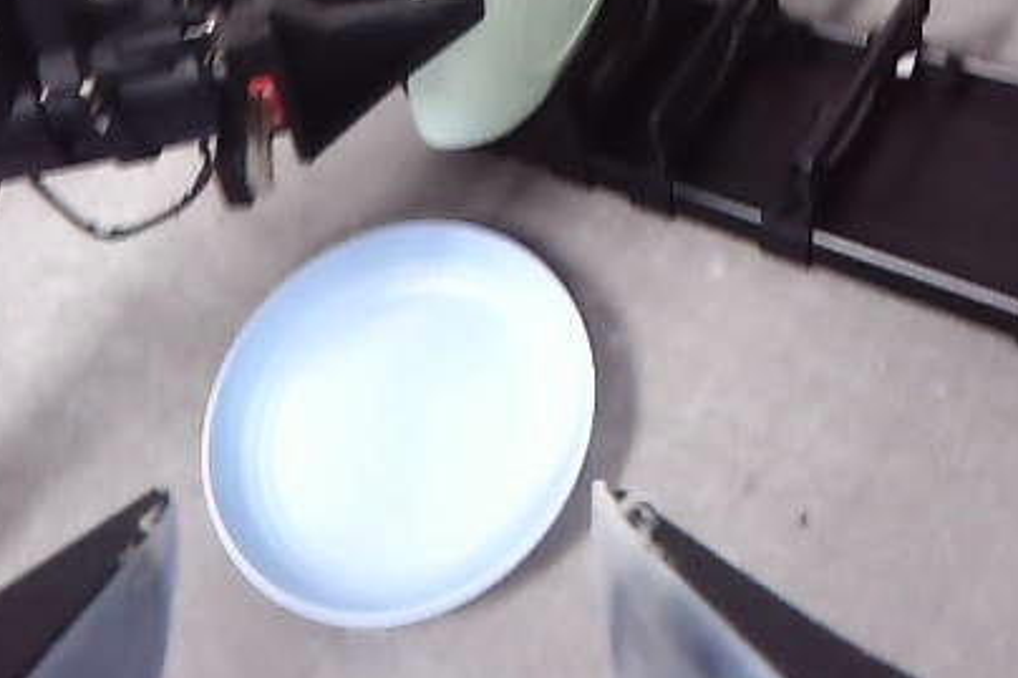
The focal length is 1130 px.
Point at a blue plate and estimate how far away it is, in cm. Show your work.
Location: (399, 417)
Endpoints: (260, 588), (540, 261)
Size in pixels = √((540 − 260)² + (588 − 261)²) = 430 px
Actual size ≈ 19.8 cm
Distance = focal length × actual size / size in pixels = 1130 × 19.8 / 430 = 52.0 cm
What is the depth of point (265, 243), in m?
0.639
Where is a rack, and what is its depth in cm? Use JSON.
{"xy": [941, 180], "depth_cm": 49.4}
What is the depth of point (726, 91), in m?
0.550
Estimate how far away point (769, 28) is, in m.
0.545
